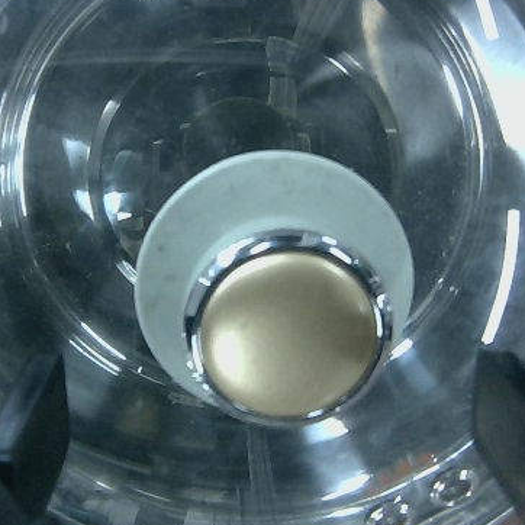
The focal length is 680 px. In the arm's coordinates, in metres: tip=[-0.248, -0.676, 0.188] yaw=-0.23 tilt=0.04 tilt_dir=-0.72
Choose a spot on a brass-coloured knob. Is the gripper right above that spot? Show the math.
Brass-coloured knob: at (287, 334)
Where the gripper would land: (268, 372)
Offset right in the picture ≈ 0.002 m
Offset up in the picture ≈ 0.016 m
Picture right, in the arm's axes = (cos(yaw), sin(yaw)) = (cos(-0.23), sin(-0.23)) = (0.974, -0.228)
Picture up, in the arm's axes = (-sin(yaw), cos(yaw)) = (0.228, 0.974)
Move = offset right × picture right + offset up × picture up = 0.002 × (0.974, -0.228) + 0.016 × (0.228, 0.974) = (0.006, 0.015) m
New position = tip + move = (-0.248, -0.676) + (0.006, 0.015) = (-0.242, -0.661) m
Length of the move = √(0.006² + 0.015²) = 0.016 m
Lined up (within 0.02 m)? 0.016 < 0.02, so yes
